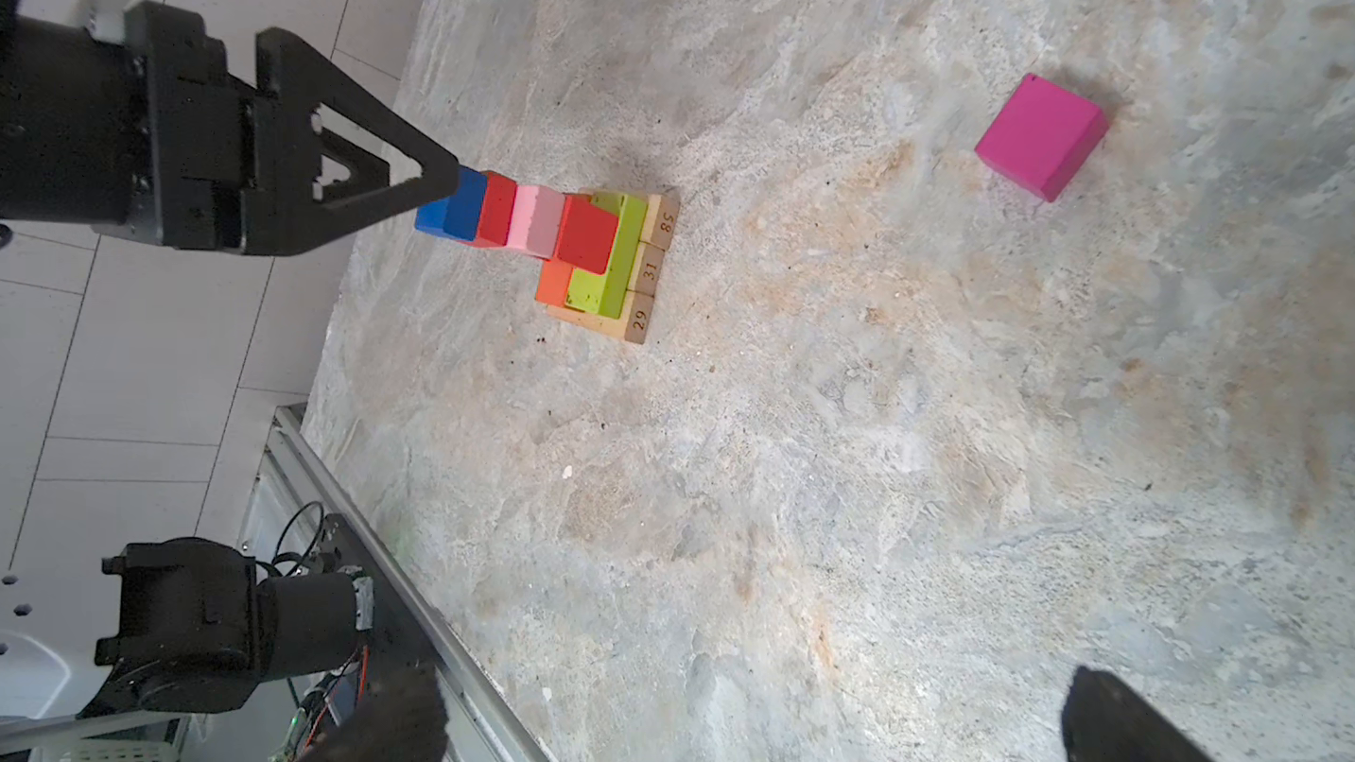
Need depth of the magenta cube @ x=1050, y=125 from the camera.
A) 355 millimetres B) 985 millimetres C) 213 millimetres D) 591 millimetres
C
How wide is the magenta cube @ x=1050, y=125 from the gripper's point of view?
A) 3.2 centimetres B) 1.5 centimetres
A
